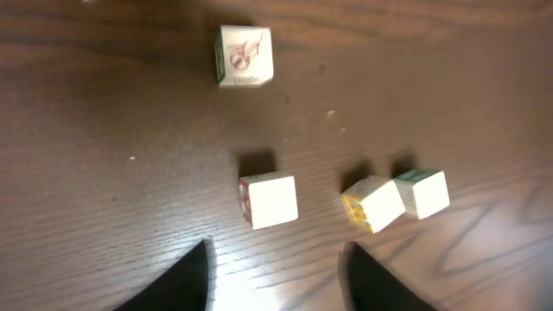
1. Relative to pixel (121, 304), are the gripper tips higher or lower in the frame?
higher
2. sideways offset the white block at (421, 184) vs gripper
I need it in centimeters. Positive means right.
11.6
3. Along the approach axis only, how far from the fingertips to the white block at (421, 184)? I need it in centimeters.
12.3
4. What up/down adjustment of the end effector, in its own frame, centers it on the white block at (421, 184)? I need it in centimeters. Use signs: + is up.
-4.8
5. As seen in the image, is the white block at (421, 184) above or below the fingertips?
above
